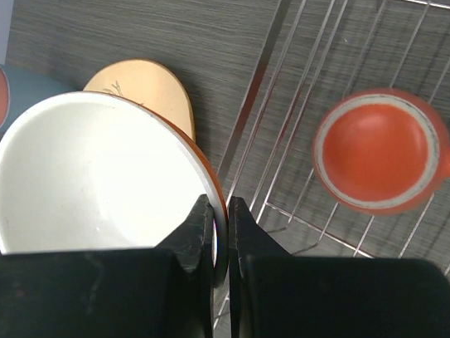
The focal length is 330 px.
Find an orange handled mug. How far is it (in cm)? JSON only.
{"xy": [379, 151], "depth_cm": 15.9}
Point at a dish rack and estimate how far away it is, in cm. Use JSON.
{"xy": [362, 14], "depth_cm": 27.6}
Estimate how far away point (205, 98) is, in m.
0.353
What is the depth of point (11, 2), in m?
0.520
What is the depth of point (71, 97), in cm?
13.1
